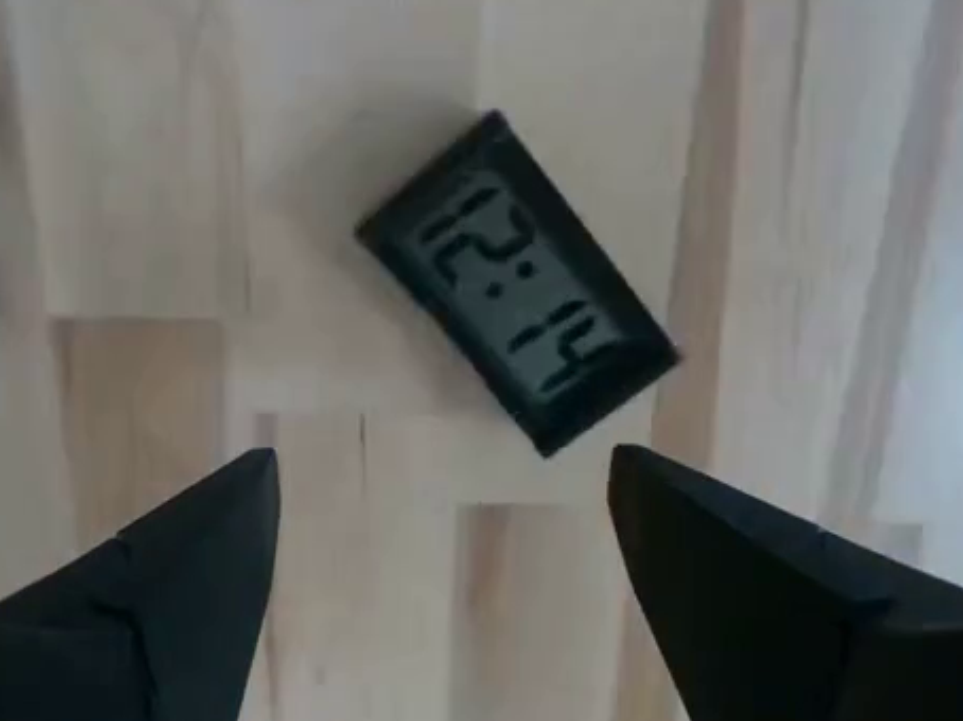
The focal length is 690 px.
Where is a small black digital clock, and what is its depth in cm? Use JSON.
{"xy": [480, 238], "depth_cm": 13.0}
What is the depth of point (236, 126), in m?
0.136
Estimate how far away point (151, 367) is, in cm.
14.9
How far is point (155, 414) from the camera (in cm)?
15.2
